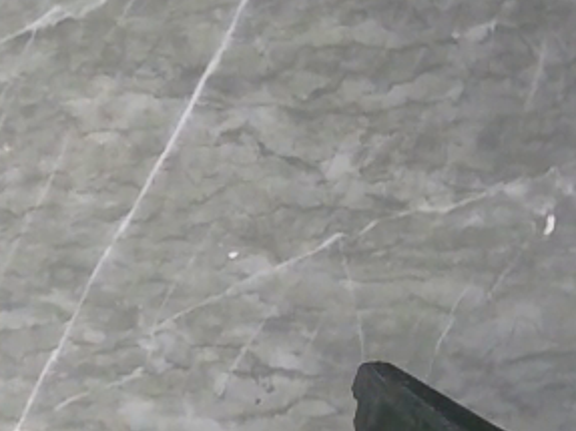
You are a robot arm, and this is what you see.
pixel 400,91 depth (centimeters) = 38
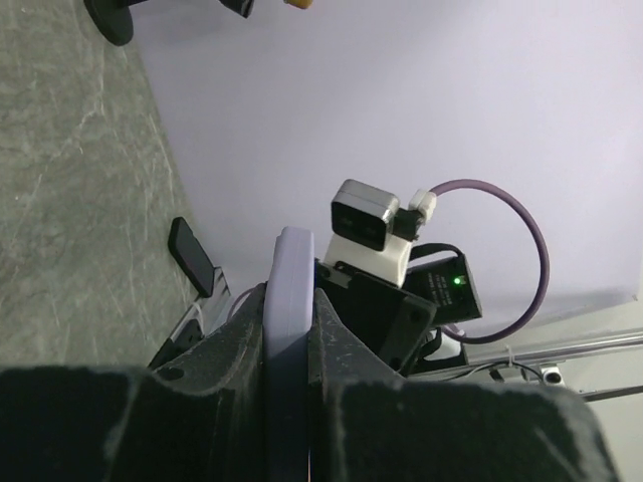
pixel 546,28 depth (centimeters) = 73
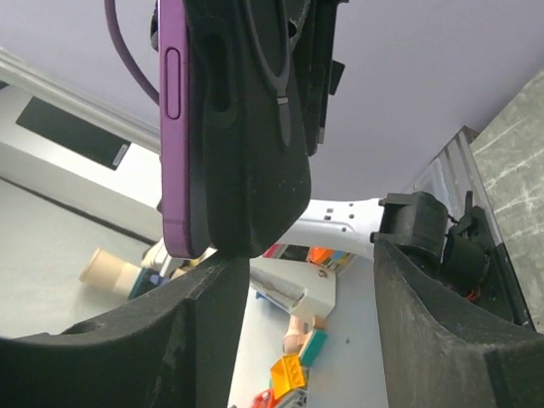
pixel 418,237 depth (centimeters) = 45
